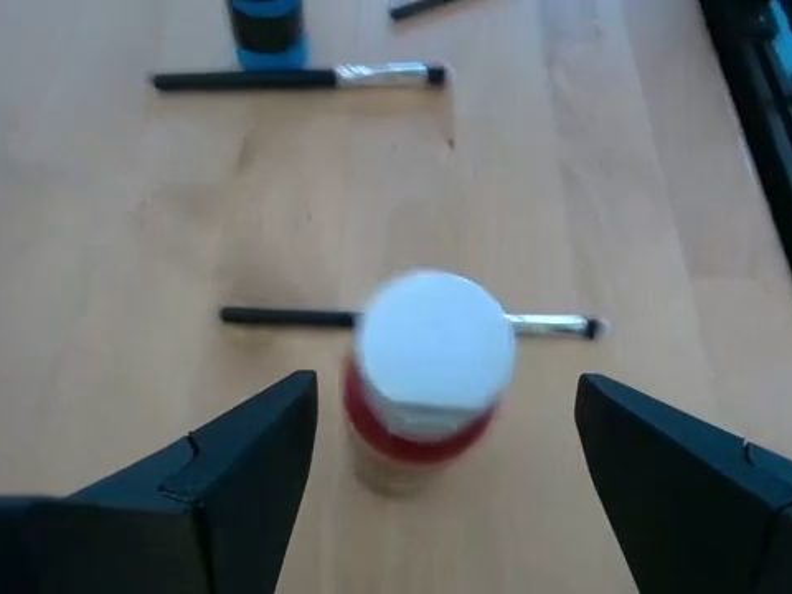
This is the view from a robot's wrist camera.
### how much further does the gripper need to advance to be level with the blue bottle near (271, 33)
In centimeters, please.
Around 15.9 centimeters

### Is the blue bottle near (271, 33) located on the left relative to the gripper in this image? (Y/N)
Y

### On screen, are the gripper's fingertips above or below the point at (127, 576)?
Above

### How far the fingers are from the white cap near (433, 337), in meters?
Around 0.023 meters

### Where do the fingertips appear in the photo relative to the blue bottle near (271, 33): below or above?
Below

